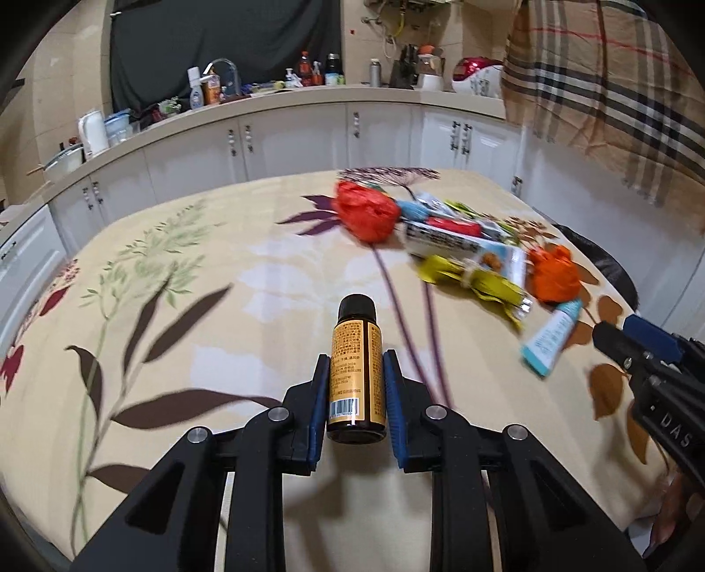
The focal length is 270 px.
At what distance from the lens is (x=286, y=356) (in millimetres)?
153

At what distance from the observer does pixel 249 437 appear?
0.07 metres

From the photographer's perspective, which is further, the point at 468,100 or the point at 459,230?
the point at 468,100

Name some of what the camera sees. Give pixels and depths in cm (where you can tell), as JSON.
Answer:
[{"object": "plaid cloth", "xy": [608, 79]}, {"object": "cluttered counter", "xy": [212, 92], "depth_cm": 105.1}, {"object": "small brown bottle", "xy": [356, 370], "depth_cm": 10.4}, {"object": "flowered tablecloth", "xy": [176, 308], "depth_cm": 18.1}]

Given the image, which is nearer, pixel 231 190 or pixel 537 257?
pixel 537 257

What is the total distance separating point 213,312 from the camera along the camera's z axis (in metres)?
0.18

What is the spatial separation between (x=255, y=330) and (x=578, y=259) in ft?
1.08

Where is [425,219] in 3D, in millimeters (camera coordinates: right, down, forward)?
(63, -69, 235)

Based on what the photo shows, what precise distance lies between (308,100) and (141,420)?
1.10 meters

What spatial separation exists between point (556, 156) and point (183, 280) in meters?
0.80

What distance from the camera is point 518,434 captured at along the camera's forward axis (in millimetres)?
63

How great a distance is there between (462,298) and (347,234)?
0.12m

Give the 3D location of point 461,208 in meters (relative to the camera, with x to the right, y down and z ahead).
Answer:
(0.113, -0.093, 0.265)

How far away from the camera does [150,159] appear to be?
2.528 feet

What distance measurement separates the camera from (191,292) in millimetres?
195

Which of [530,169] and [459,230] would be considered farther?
[530,169]

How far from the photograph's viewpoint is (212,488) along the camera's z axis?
0.176 feet

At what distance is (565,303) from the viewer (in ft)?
0.54
